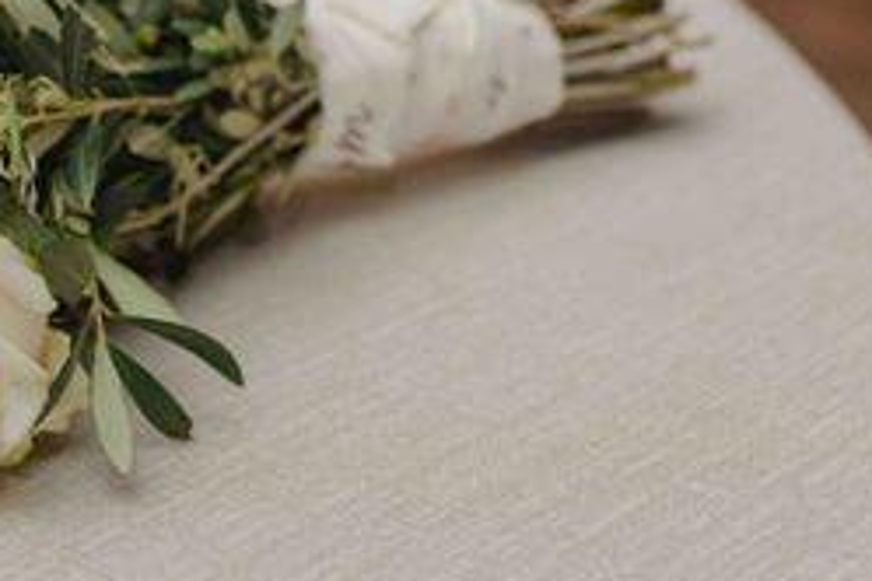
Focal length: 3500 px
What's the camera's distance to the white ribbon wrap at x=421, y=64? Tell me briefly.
Somewhere near 1.26 meters.
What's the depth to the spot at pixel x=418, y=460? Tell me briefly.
The depth is 1.13 meters.
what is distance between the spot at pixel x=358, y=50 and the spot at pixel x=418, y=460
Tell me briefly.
They're about 0.18 meters apart.
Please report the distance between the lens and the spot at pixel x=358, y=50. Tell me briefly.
Somewhere near 1.25 meters.
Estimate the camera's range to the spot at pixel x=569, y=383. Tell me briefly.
1.17 meters.
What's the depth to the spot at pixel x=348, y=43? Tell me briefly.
Its depth is about 1.25 meters.
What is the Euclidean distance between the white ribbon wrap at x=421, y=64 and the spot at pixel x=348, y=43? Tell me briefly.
They're about 0.03 meters apart.
